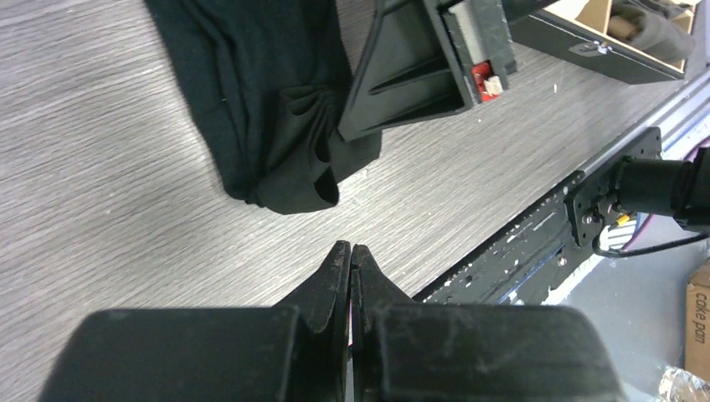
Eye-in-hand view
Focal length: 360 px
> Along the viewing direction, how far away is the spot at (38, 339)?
18.1 cm
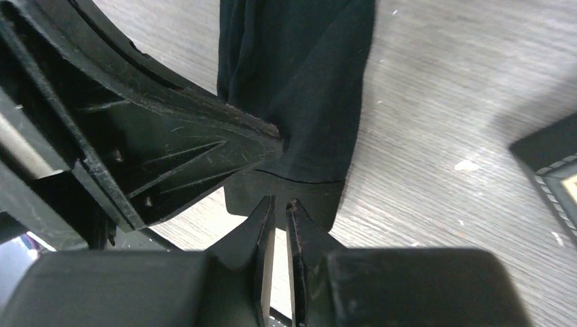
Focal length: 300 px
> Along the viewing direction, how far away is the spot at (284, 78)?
17.1 cm
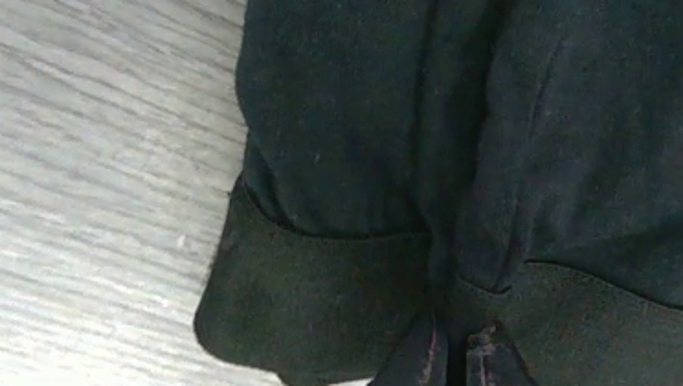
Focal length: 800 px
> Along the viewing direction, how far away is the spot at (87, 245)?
15.8 cm
